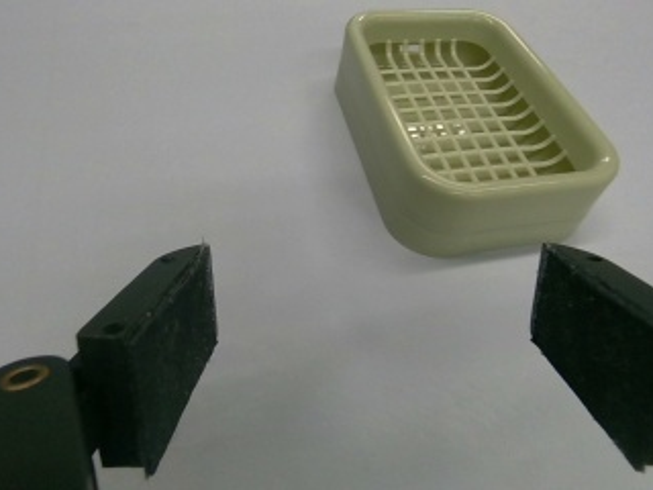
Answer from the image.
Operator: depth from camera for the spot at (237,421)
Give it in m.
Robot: 0.129 m.
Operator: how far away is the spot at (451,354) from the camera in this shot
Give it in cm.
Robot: 14.7 cm.
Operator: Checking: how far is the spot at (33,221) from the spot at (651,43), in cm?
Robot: 35.9 cm.
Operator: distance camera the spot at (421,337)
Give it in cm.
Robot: 15.0 cm.
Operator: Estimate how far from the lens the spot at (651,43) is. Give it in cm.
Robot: 28.1 cm.
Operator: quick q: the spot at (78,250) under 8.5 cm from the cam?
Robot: No.
